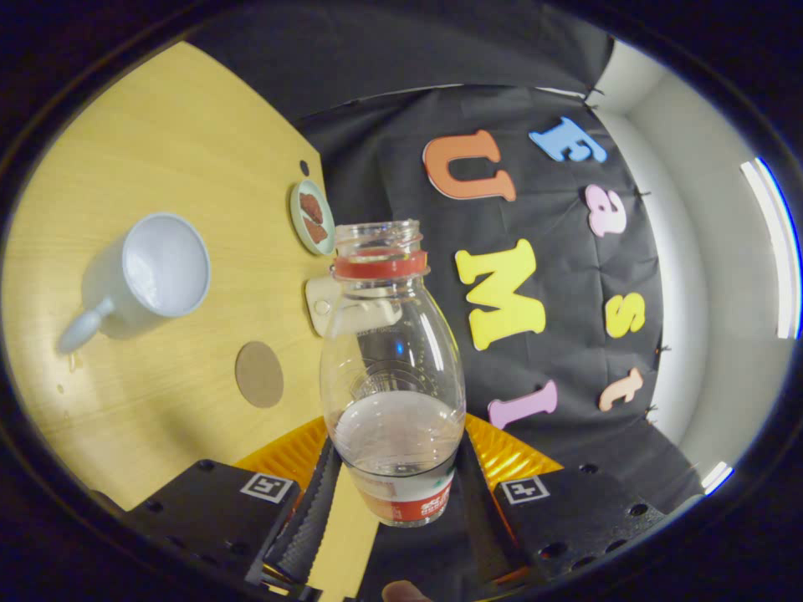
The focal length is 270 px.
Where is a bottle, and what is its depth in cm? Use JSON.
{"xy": [392, 381], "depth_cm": 9.3}
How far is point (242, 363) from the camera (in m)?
0.352
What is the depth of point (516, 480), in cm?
7.0
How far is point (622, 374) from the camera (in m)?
0.884
